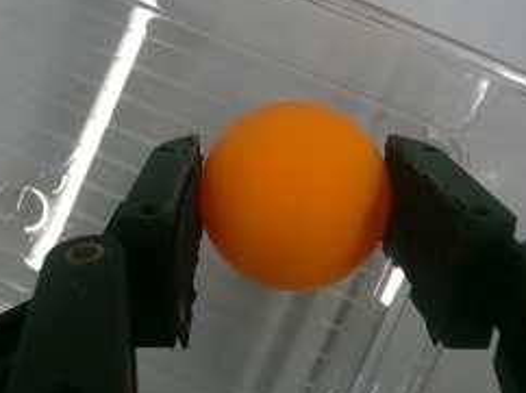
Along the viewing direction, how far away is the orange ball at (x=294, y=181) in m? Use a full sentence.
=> In camera coordinates, the orange ball at (x=294, y=181) has a depth of 0.078 meters.
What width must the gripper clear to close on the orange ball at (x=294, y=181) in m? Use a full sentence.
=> Measured across, the orange ball at (x=294, y=181) comes to 0.033 meters.
